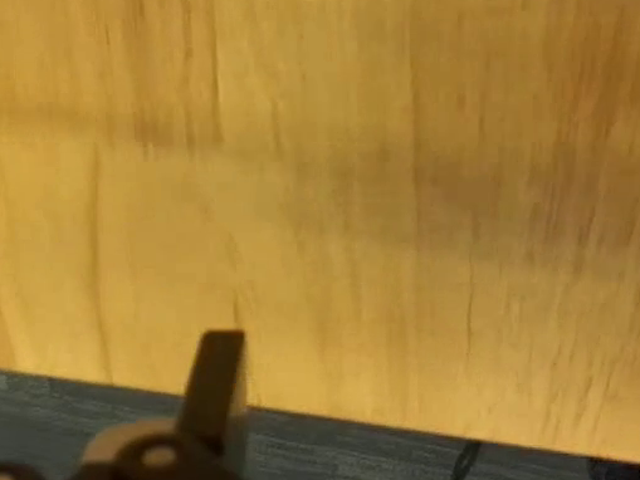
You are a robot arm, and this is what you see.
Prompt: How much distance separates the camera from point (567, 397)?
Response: Point (567, 397) sits about 10.7 inches away.

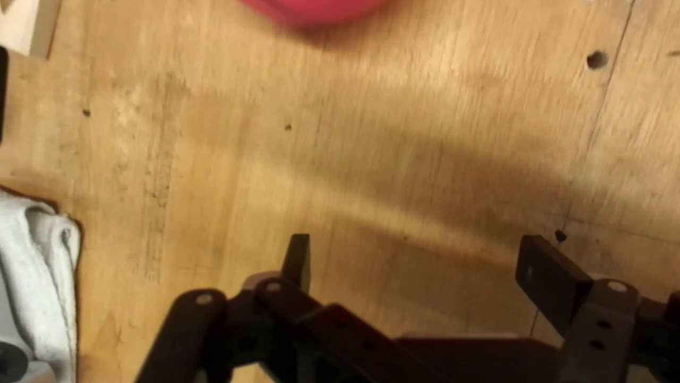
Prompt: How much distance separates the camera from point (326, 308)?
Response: Point (326, 308) sits about 3.8 inches away.

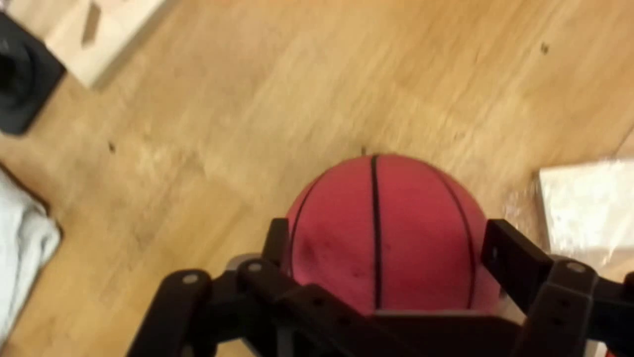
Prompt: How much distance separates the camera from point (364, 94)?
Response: Point (364, 94) sits about 10.4 inches away.

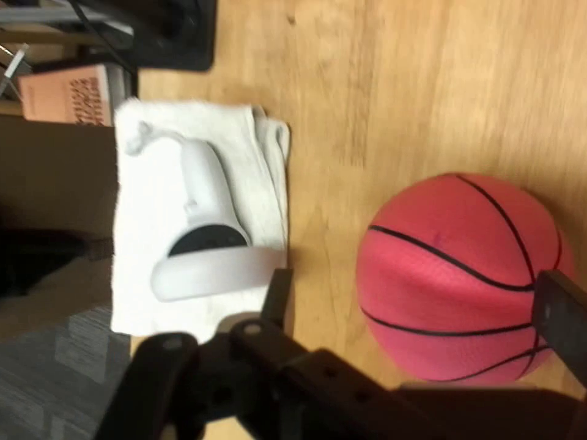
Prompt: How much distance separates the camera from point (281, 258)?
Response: Point (281, 258) sits about 13.9 inches away.

